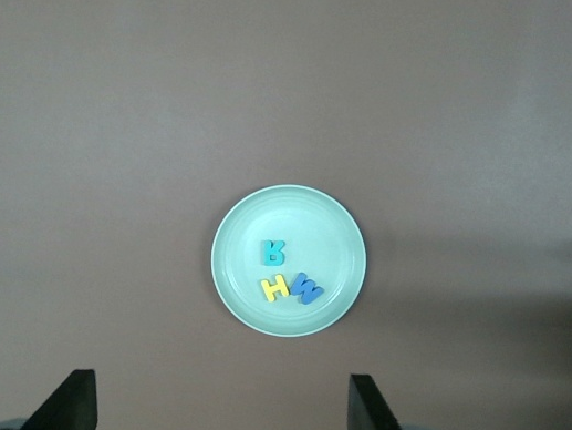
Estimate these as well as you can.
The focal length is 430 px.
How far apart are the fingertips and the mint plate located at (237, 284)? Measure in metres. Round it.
0.42
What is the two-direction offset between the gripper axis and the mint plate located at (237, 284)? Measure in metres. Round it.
left 0.01; down 0.04
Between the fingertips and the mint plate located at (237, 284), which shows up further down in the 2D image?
the fingertips
